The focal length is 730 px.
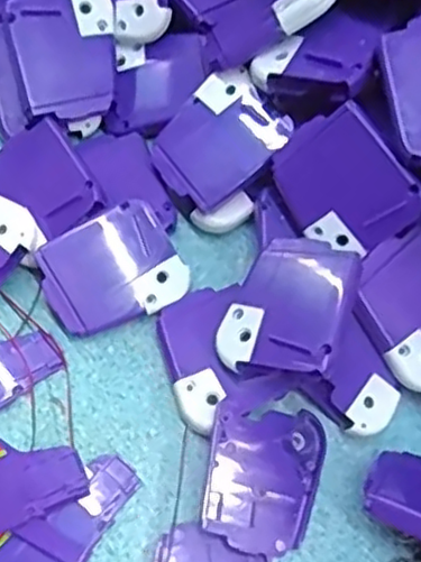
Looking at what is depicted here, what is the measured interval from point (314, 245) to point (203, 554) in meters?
0.14

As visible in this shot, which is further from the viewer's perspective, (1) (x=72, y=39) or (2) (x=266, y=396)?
(1) (x=72, y=39)

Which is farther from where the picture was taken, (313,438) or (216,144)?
(216,144)

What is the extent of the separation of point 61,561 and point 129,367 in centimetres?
9.0

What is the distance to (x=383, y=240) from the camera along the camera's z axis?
32.5 centimetres

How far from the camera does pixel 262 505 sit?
30.1cm

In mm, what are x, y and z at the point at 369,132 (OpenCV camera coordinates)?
(66, -62, 319)

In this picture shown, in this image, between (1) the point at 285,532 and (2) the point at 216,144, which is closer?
(1) the point at 285,532

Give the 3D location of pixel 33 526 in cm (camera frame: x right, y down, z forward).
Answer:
(-7.2, 10.1, 28.6)

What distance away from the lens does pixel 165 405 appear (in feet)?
1.06

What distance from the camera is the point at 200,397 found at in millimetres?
315

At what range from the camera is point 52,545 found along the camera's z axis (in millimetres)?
286

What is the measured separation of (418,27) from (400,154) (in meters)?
0.05

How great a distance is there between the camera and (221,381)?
1.039 feet

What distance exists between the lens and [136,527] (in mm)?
301

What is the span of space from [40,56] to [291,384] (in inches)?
7.63

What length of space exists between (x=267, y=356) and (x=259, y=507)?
64 mm

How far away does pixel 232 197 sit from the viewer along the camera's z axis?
0.35m

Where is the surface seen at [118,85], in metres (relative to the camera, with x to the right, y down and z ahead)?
(-0.048, -0.100, 0.381)

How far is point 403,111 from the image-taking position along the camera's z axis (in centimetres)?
31.2

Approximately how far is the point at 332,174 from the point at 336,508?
145mm
